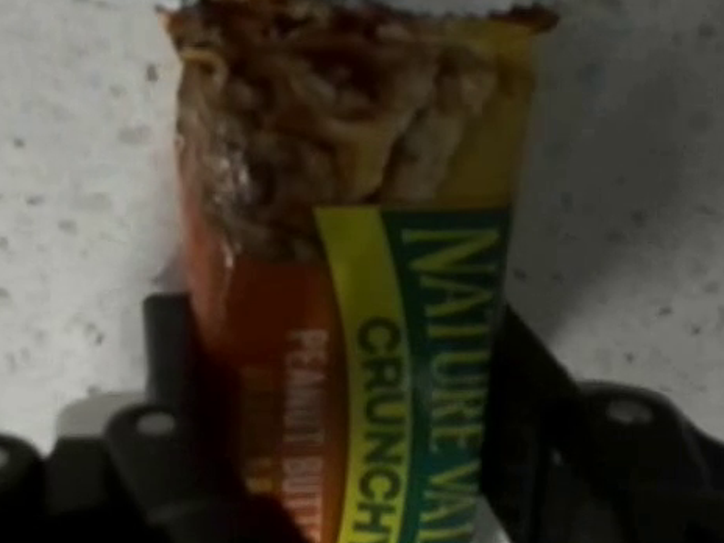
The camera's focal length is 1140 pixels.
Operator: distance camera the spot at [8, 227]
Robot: 6 inches.
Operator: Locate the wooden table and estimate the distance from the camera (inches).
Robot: Not found.
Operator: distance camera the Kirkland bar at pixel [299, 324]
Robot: Kirkland bar not found.
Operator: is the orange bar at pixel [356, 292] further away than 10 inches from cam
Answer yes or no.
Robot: No.
